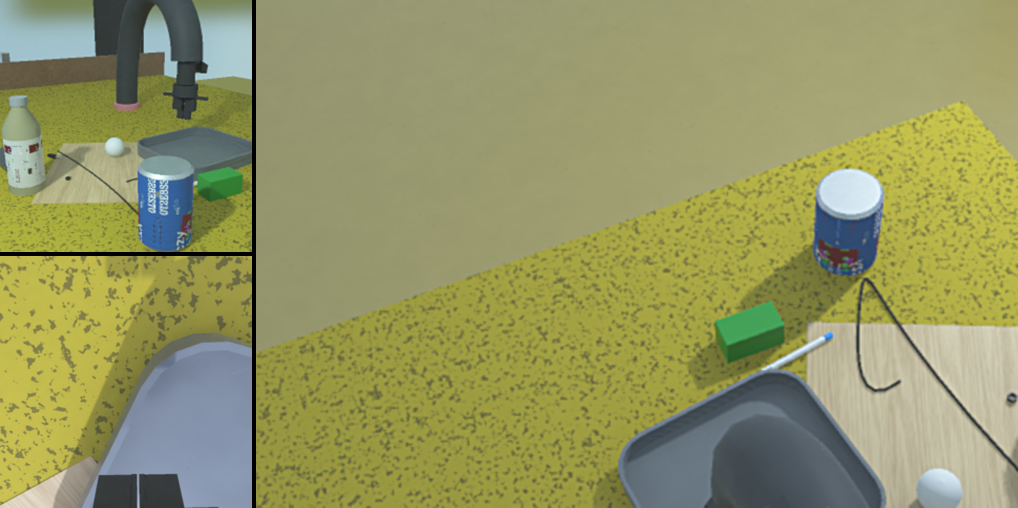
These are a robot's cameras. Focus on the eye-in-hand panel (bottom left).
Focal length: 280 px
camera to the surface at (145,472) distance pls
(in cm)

18.6cm.

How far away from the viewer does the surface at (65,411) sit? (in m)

0.179m.

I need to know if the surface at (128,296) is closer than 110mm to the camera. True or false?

False.

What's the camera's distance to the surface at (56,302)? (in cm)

15.7cm.

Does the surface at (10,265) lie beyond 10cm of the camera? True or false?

True.

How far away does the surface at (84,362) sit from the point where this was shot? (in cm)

16.8cm.

